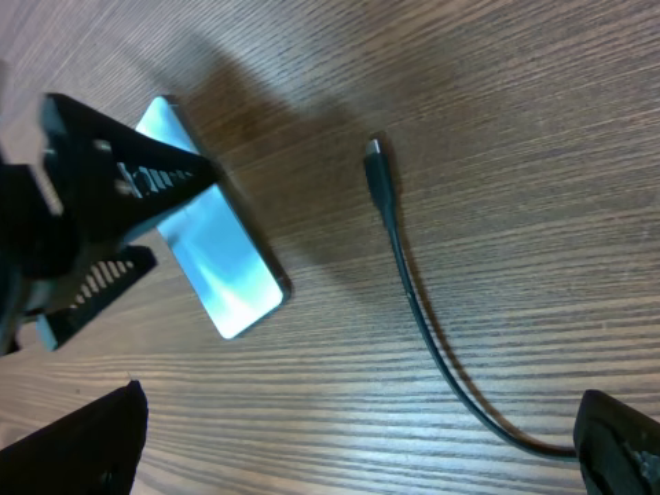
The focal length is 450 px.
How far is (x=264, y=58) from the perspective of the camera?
0.23 m

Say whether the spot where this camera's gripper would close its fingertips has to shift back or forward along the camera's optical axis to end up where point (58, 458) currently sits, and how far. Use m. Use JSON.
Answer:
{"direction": "back", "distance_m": 0.023}

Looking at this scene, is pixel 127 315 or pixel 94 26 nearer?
pixel 94 26

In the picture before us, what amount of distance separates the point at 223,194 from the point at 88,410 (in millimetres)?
199

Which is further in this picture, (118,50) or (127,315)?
(127,315)

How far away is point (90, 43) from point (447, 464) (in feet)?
1.13

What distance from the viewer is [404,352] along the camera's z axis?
224mm

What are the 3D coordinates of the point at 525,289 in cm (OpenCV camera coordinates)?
(8.2, 1.8, 18.1)

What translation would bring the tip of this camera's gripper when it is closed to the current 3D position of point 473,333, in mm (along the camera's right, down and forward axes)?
(59, 5, 105)

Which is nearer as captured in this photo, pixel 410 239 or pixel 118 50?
pixel 410 239

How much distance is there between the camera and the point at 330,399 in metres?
0.26

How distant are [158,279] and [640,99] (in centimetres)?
30.7

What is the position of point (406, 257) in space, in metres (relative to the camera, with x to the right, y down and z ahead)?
(0.037, 0.005, 0.210)

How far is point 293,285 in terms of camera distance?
0.844 feet

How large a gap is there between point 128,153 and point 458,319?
0.17 meters

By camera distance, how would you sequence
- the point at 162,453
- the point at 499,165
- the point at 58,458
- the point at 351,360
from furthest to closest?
1. the point at 162,453
2. the point at 351,360
3. the point at 499,165
4. the point at 58,458

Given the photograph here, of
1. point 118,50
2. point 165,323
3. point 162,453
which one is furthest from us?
point 162,453

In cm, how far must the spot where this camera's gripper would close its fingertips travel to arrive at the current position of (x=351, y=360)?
15.5

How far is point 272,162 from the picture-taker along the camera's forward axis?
0.798 ft

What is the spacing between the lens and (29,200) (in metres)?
0.18

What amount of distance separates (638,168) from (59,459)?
7.02 inches

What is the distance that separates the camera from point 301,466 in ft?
0.97

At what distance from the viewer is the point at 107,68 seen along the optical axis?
30.7cm

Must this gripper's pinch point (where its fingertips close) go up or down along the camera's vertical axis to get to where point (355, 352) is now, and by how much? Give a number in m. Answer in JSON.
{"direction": "down", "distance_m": 0.023}

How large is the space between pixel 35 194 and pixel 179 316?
16.4cm

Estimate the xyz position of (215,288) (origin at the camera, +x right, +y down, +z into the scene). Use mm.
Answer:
(-73, 26, 292)

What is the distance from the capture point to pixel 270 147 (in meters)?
0.24
